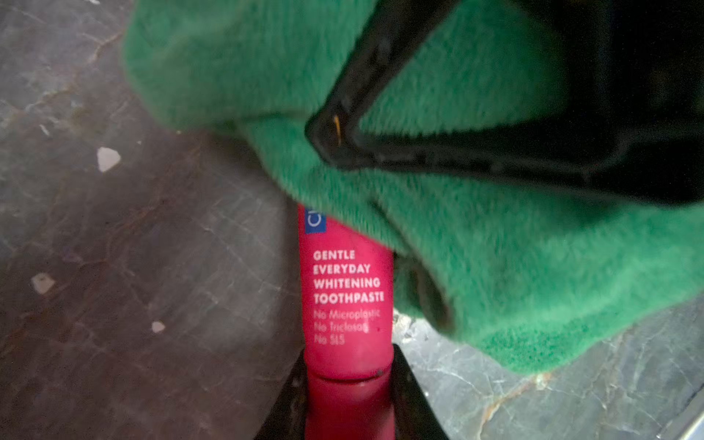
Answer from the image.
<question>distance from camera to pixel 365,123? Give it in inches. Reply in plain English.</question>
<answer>The estimated depth of pixel 365,123 from the camera is 2.5 inches.</answer>
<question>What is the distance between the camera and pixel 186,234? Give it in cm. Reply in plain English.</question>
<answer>From where the picture was taken, pixel 186,234 is about 9.7 centimeters away.</answer>
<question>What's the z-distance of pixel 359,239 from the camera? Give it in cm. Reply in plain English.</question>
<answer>From the viewpoint of this photo, pixel 359,239 is 7.5 centimeters away.</answer>
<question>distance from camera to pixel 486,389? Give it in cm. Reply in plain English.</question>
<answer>Along the camera's viewing axis, pixel 486,389 is 10.5 centimeters out.</answer>
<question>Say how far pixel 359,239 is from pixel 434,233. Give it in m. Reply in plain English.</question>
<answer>From pixel 359,239 to pixel 434,233 it is 0.022 meters.</answer>
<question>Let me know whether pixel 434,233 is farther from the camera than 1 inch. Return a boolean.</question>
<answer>true</answer>
